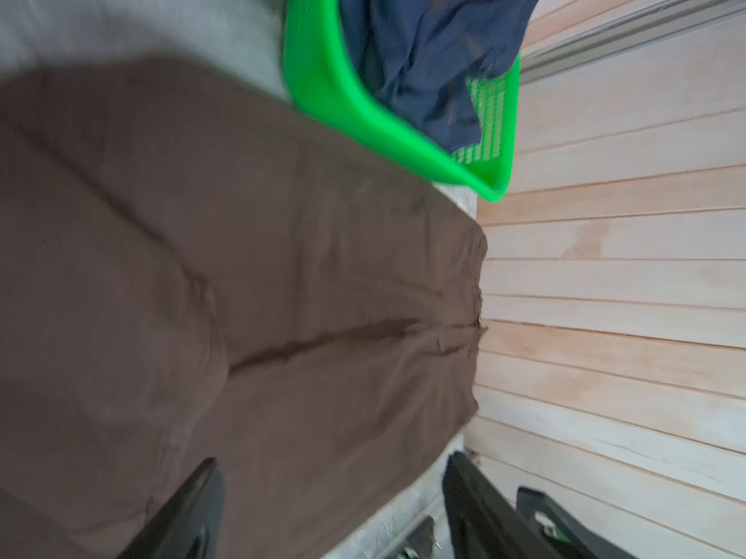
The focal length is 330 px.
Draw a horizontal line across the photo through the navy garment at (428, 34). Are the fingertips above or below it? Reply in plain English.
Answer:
In the photo, the fingertips are below the navy garment at (428, 34).
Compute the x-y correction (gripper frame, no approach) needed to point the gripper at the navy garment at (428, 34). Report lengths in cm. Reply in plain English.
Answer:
Shift 10.8 centimetres right and 15.5 centimetres up.
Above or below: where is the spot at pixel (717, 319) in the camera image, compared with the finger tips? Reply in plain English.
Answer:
The spot at pixel (717, 319) appears above the finger tips in the camera image.
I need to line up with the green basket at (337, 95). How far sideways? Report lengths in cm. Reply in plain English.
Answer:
From here, 0.7 centimetres right.
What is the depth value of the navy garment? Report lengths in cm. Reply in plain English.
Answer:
About 35.2 centimetres from the camera.
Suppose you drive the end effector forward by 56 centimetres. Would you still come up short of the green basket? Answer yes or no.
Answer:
no
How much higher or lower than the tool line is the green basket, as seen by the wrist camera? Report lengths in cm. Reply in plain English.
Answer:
Jog 9.6 centimetres up.
